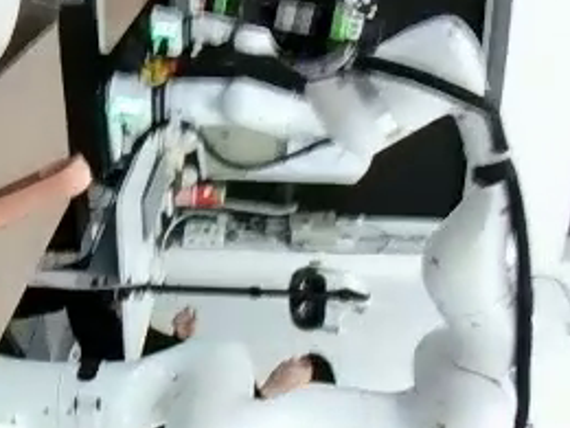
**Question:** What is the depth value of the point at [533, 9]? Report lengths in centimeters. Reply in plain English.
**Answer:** Looking through the camera, the point at [533, 9] is about 433.8 centimeters away.

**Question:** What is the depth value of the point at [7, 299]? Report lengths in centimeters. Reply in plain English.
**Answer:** Looking through the camera, the point at [7, 299] is about 74.9 centimeters away.

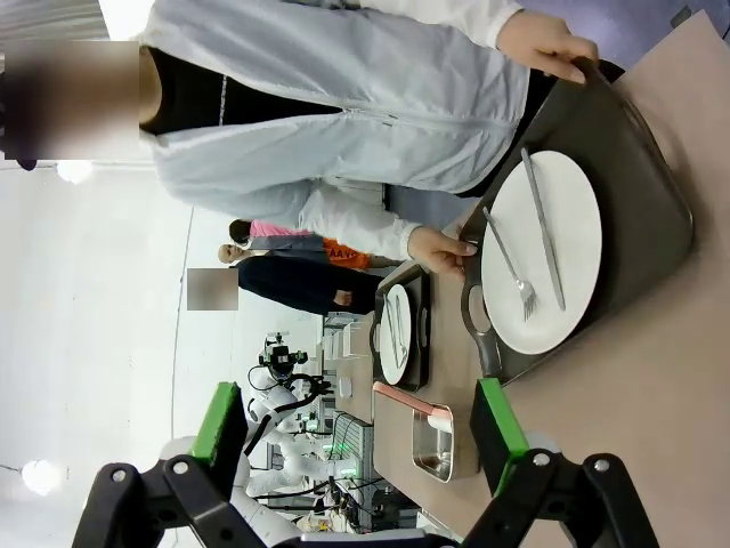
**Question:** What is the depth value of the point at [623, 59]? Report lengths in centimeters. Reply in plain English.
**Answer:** Looking through the camera, the point at [623, 59] is about 116.7 centimeters away.

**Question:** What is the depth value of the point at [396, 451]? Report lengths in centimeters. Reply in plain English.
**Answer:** Looking through the camera, the point at [396, 451] is about 100.4 centimeters away.

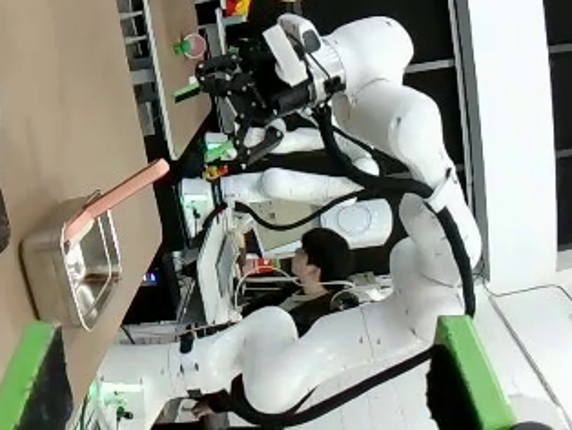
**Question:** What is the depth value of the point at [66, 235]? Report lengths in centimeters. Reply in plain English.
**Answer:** Looking through the camera, the point at [66, 235] is about 67.4 centimeters away.

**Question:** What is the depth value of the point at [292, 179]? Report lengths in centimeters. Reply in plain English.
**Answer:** Looking through the camera, the point at [292, 179] is about 228.6 centimeters away.

